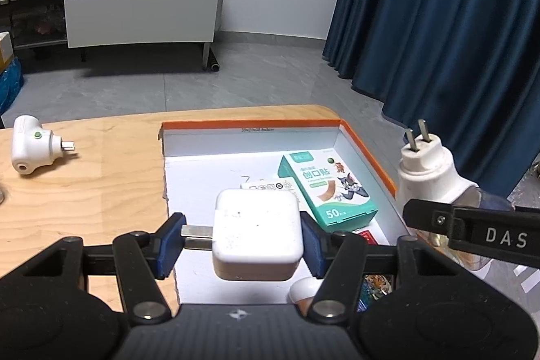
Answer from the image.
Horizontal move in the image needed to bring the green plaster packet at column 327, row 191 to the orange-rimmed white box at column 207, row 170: left.
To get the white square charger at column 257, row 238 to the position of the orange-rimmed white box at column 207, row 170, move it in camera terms 1.8 in to the left, 0.6 in up and 8.4 in forward.
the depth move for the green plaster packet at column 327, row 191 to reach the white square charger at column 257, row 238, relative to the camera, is closer
